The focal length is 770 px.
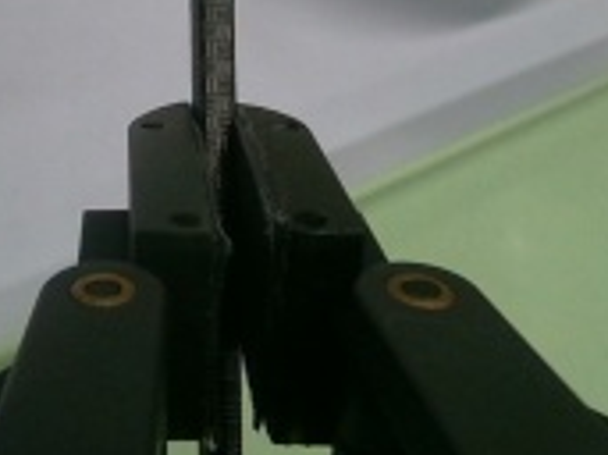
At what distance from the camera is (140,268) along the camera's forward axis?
0.077 metres

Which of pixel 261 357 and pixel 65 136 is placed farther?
pixel 65 136

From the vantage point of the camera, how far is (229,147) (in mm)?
100

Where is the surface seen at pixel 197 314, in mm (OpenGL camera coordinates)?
(-11, -9, -80)

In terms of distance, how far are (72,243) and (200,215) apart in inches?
3.82

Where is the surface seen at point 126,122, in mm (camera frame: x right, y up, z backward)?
(-43, 25, -181)

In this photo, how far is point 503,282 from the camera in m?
0.231

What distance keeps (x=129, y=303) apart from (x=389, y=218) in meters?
0.146

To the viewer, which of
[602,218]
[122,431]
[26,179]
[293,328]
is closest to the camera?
[122,431]

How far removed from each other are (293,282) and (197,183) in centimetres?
1.6

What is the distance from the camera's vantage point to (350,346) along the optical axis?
81 mm

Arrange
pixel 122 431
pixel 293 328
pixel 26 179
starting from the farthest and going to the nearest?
pixel 26 179, pixel 293 328, pixel 122 431

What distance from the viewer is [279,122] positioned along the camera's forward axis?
0.102m

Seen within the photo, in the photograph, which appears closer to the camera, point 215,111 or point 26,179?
point 215,111

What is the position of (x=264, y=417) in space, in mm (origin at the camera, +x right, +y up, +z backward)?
(-5, -21, -87)

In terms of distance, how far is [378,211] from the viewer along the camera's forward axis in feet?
0.688

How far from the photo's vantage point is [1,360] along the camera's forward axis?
157 mm

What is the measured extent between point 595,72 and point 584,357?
95mm

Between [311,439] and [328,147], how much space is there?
132mm

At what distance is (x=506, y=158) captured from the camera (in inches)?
9.43

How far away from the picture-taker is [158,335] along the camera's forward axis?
0.220 ft

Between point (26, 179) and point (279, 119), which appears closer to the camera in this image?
point (279, 119)

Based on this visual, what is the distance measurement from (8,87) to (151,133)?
3.41 inches
